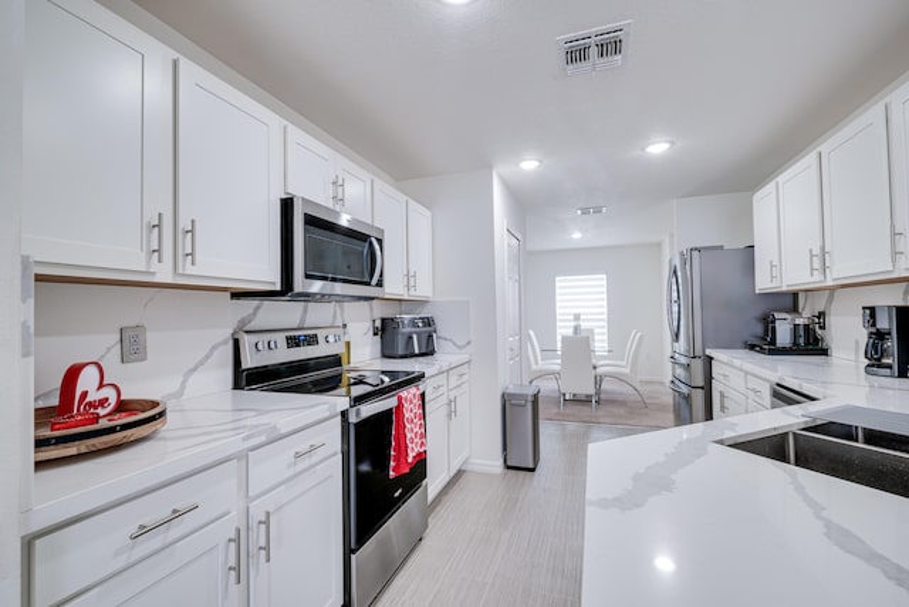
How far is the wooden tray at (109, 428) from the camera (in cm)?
97.1
